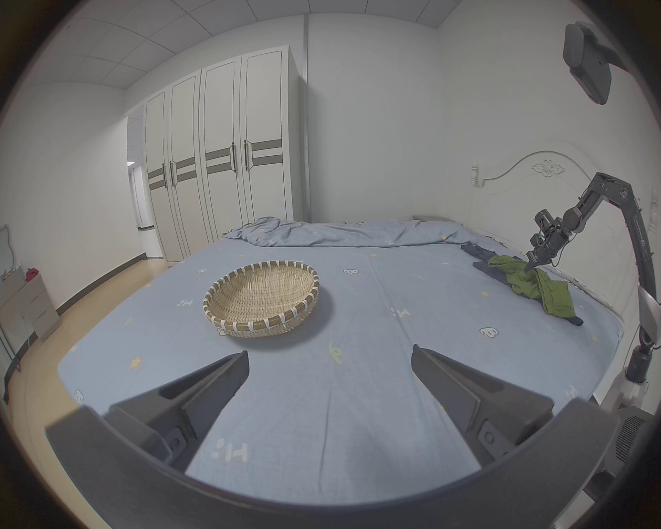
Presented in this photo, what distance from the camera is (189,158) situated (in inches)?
45.35

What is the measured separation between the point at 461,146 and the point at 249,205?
80.02 inches

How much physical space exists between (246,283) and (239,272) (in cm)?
3.8

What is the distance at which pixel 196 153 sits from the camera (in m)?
1.14

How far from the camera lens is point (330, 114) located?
4.727ft

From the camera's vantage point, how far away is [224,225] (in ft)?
4.65

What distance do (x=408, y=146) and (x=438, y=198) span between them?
0.67 m

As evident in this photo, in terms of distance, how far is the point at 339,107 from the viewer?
1411 mm

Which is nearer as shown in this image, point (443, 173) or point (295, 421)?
point (295, 421)

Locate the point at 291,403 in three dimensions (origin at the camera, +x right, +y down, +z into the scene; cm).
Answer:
(-5.9, 20.8, 22.4)

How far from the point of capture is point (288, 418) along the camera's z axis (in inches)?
7.93

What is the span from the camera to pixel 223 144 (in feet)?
3.71

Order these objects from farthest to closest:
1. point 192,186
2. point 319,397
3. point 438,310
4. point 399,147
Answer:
1. point 399,147
2. point 192,186
3. point 438,310
4. point 319,397

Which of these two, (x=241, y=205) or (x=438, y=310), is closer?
(x=438, y=310)

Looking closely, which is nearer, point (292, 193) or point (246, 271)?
point (246, 271)

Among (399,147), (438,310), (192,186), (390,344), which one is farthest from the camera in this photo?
(399,147)

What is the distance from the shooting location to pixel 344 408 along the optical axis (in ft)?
0.72

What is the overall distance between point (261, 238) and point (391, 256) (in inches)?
26.67

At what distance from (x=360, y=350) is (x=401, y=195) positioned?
1.86 m

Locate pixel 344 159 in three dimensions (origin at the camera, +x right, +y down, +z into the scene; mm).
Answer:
(140, -1069, 1642)

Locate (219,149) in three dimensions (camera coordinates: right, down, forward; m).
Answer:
(-0.897, -0.934, 1.143)

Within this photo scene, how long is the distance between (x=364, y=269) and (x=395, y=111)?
71.83 inches

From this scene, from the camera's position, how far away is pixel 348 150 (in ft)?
5.26
